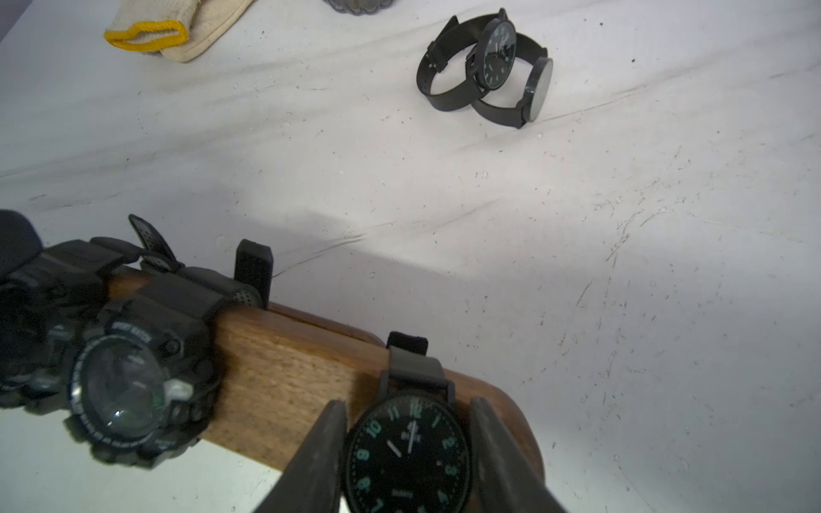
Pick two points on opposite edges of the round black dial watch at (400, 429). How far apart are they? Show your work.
Real size ≈ 3.3 cm
Edge pixels: (352, 429), (464, 429)
Apparent size = 464 - 352 = 112 px
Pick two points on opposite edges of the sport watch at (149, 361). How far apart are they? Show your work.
Real size ≈ 4.9 cm
Edge pixels: (84, 332), (216, 391)
Apparent size = √((216 - 84)² + (391 - 332)²) = 145 px
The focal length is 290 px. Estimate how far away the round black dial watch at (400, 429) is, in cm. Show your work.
Distance from the camera = focal length · real size / apparent size = 290 · 3.3 / 112 = 8.5 cm
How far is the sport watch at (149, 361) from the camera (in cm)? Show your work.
Distance from the camera = focal length · real size / apparent size = 290 · 4.9 / 145 = 9.8 cm
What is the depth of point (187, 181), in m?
0.240
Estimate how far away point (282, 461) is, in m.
0.108
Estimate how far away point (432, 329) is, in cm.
19.2
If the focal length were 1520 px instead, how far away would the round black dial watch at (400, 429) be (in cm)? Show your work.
Distance from the camera = focal length · real size / apparent size = 1520 · 3.3 / 112 = 44.8 cm
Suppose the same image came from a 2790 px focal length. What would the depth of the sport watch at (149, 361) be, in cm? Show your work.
Distance from the camera = focal length · real size / apparent size = 2790 · 4.9 / 145 = 94.3 cm
